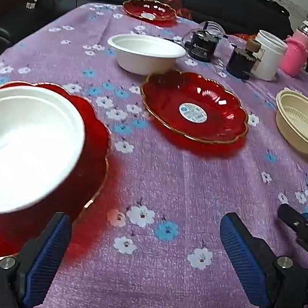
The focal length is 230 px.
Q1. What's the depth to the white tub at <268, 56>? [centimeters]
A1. 45 cm

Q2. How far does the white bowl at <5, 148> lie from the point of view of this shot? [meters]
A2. 0.22 m

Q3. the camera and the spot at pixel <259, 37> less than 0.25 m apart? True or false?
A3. False

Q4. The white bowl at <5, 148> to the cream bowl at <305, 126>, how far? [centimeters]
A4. 52 cm

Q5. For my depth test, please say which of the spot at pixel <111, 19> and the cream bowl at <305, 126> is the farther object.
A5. The spot at pixel <111, 19>

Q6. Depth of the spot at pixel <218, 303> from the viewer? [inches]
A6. 7 in

